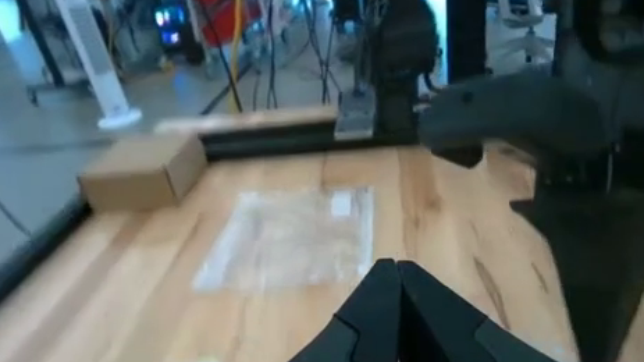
<question>Camera distance of point x=166, y=63? A rough figure will do.</question>
<answer>approximately 179 inches</answer>
<question>Camera distance of point x=270, y=132? A rough figure will do.</question>
<answer>approximately 25 inches</answer>
<question>Camera distance of point x=413, y=54? A rough figure will do.</question>
<answer>approximately 20 inches</answer>
<question>Camera distance of point x=73, y=180? A rough figure will do.</question>
<answer>approximately 101 inches</answer>
<question>Camera distance of point x=59, y=78? A rough figure will do.</question>
<answer>approximately 160 inches</answer>
